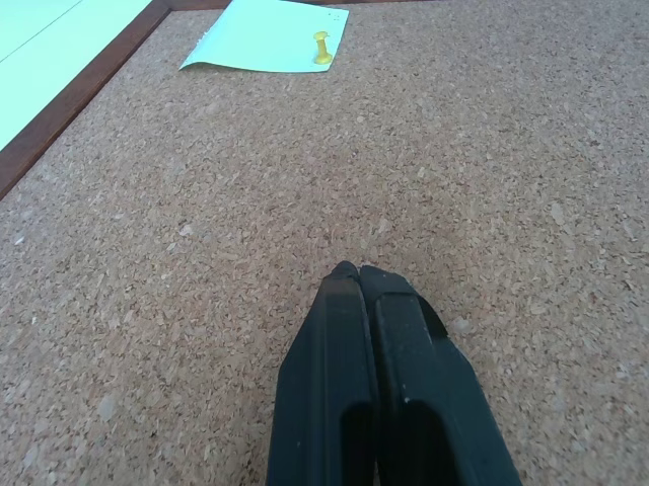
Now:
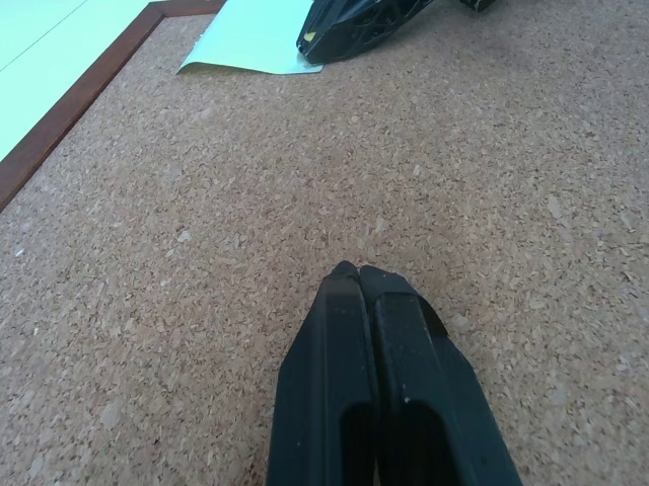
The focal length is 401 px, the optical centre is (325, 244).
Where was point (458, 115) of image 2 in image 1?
[464, 120]
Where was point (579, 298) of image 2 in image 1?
[580, 304]
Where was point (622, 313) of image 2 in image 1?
[622, 321]
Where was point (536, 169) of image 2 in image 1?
[541, 176]
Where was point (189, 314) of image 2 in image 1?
[189, 308]
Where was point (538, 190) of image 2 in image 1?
[542, 197]
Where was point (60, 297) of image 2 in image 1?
[59, 286]
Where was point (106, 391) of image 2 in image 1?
[104, 382]
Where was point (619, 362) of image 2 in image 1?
[618, 370]
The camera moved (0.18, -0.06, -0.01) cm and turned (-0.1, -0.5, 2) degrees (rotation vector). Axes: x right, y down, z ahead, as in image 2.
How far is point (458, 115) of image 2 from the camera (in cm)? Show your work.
Match in image 1: (464, 120)
Lens distortion: small
With the camera's turn undone = (464, 120) rotated by (0.1, 0.5, -2) degrees = (464, 114)
Shift in x = 464 − 458 = 6 px, too small to triangulate
Estimated depth ≈ 14.2 cm
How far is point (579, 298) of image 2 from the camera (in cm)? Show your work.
Match in image 1: (580, 304)
Lens distortion: small
With the camera's turn undone = (580, 304) rotated by (0.1, 0.5, -2) degrees = (587, 295)
Shift in x = 587 − 579 = 8 px, too small to triangulate
Estimated depth ≈ 9.6 cm
